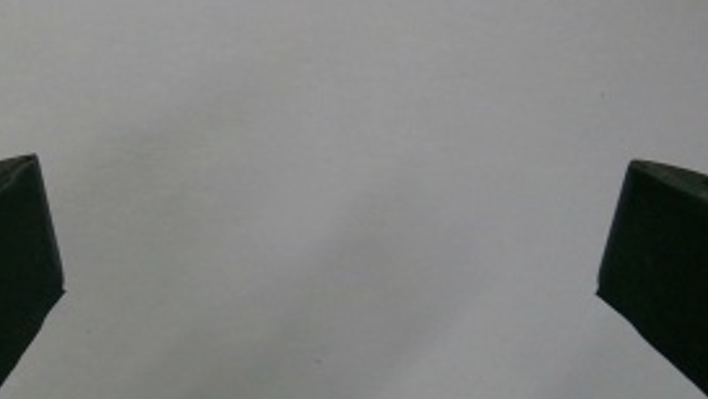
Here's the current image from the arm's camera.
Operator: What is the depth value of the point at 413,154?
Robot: 0.20 metres
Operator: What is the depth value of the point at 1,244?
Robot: 0.07 metres
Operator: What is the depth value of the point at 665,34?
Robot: 0.25 metres
